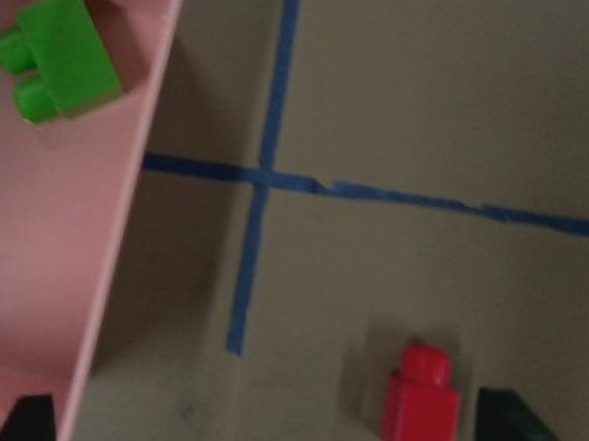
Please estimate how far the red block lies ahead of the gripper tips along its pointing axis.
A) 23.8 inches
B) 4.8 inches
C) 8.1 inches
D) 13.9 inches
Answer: C)
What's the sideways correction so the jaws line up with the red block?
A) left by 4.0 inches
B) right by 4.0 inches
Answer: B)
